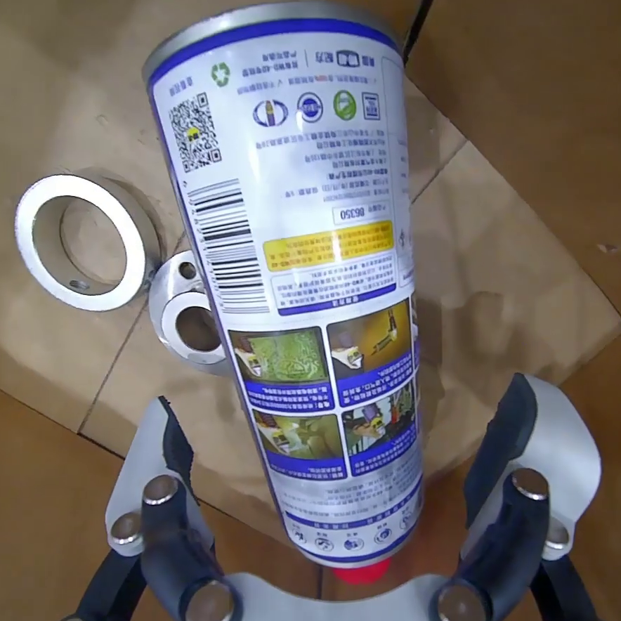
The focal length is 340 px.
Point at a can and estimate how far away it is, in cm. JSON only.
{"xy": [291, 272], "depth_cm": 8.0}
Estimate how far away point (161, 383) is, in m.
0.169
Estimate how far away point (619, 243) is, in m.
0.105
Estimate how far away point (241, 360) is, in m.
0.096
